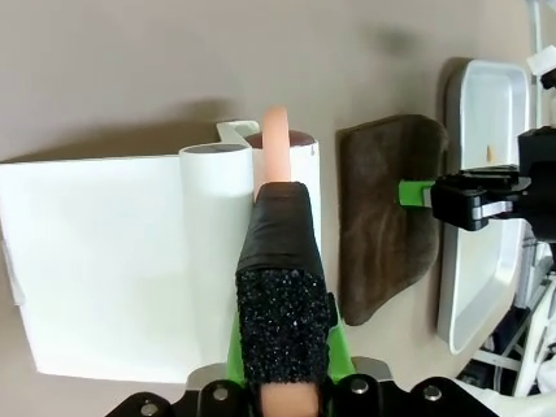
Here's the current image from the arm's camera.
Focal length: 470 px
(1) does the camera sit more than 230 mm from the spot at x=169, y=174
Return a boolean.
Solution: false
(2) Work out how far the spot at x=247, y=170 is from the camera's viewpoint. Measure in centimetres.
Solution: about 16.0 cm
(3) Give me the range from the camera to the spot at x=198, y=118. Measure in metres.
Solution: about 0.251 m
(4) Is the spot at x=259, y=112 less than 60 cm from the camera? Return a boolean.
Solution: true
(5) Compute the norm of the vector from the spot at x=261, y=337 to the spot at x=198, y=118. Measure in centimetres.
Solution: about 17.0 cm
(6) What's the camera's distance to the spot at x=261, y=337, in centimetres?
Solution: about 10.5 cm
